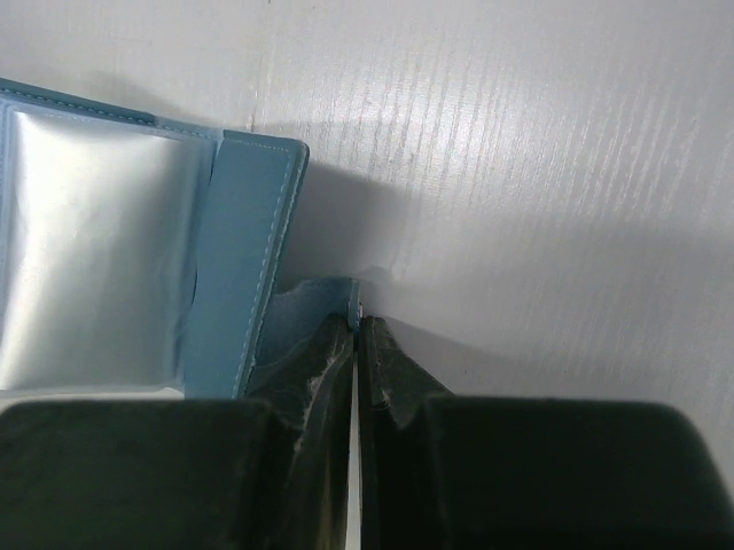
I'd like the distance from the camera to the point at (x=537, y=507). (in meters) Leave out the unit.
0.029
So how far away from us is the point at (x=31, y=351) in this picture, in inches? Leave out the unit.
5.3
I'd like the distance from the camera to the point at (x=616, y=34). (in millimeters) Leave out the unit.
119
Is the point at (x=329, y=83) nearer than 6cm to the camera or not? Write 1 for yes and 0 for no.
0
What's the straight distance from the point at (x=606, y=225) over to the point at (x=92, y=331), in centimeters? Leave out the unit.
15.4
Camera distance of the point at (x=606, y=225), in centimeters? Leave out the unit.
12.5
